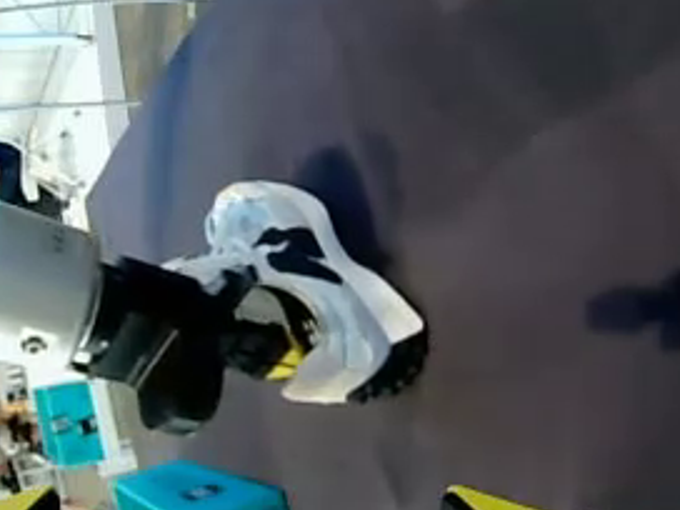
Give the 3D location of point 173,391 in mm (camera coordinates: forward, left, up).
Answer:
(313, 104, -86)

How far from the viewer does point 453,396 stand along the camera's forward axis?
16.43 inches

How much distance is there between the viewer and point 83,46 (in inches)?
122.11

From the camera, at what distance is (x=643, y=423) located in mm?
293

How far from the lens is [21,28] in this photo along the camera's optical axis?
297.7 cm

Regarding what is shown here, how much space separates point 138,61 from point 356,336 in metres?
2.84

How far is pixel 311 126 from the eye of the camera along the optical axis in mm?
522

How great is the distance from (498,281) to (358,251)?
5.94 inches

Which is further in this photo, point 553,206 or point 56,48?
point 56,48

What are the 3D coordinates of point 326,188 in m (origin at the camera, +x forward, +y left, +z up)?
(0.516, 0.013, 0.065)

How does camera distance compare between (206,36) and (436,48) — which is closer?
(436,48)

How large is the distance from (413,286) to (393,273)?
0.03 meters

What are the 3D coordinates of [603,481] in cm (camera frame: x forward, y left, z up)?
(31.4, -19.1, -15.1)

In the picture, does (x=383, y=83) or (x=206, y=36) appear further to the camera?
(x=206, y=36)

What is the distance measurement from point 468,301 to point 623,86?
198 millimetres

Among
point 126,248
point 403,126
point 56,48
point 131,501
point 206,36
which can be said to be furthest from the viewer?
point 56,48

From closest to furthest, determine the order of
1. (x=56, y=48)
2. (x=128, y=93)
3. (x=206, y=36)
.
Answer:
(x=206, y=36), (x=128, y=93), (x=56, y=48)

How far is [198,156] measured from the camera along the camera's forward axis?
28.11 inches

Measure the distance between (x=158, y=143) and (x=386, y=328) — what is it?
21.97 inches

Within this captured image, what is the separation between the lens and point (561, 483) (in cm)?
34.0

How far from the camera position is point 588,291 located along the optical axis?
1.062 ft

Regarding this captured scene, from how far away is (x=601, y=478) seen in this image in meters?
0.32

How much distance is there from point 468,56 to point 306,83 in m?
0.20
